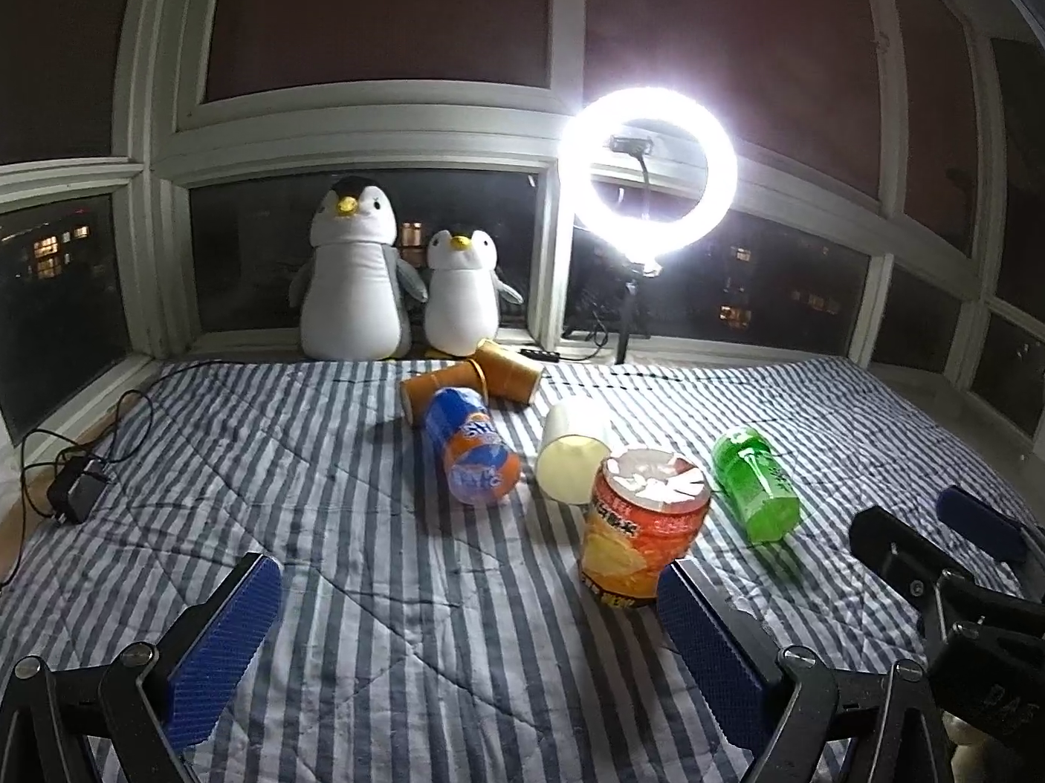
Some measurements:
Q: Is the x-value of the green bottle at (754,481) larger than that of the blue can at (481,467) in the image?
A: yes
Q: If this photo were mirrored top-to-bottom, would the white cup at (577,430) appear on the left or right of the green bottle at (754,481)?
A: left
